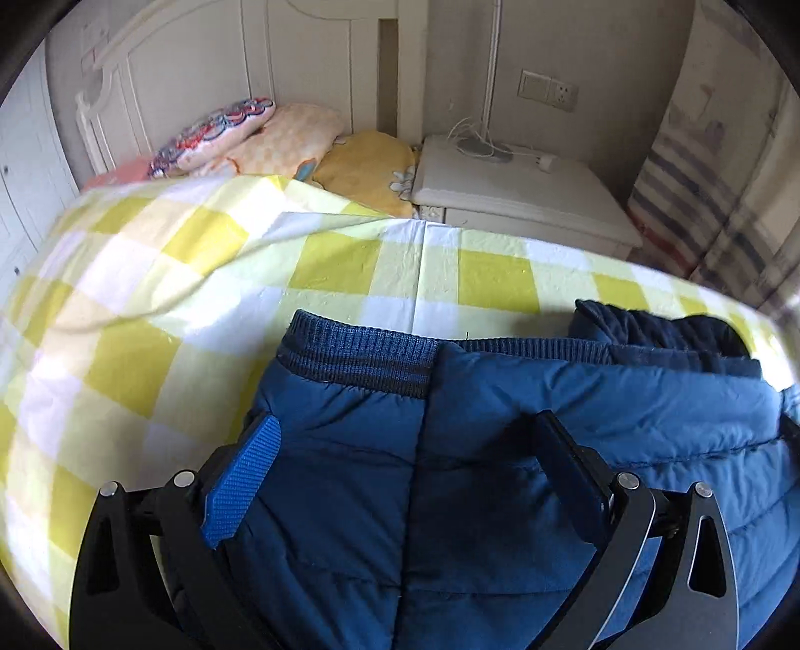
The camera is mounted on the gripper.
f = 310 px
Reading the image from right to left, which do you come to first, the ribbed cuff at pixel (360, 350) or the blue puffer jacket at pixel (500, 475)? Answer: the blue puffer jacket
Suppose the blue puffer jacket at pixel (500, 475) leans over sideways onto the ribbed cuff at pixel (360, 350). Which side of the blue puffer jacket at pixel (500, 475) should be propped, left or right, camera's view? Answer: left
